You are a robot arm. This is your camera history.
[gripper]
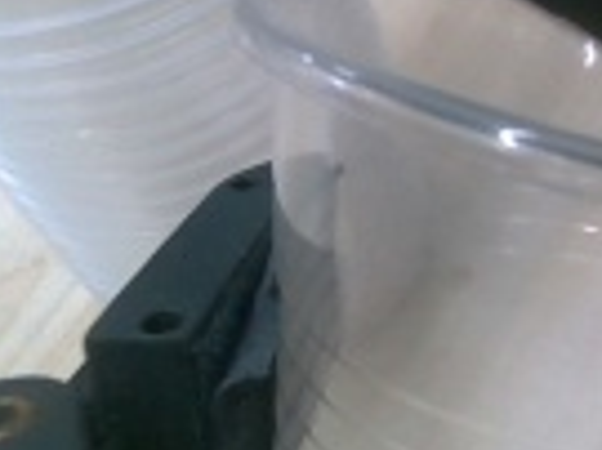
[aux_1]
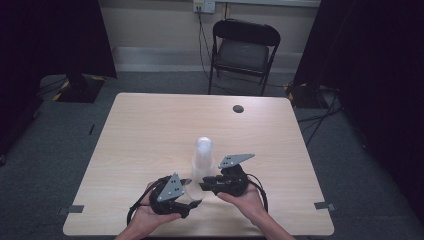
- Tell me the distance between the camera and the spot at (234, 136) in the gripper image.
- 150 millimeters
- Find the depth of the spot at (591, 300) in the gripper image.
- 59 millimeters
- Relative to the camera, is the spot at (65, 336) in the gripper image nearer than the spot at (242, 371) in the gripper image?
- nope
